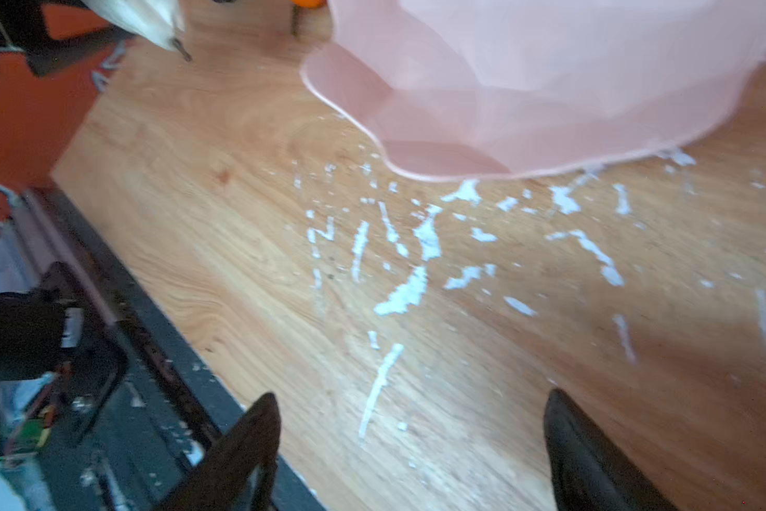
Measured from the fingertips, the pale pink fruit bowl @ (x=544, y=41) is two hundred nine millimetres away.
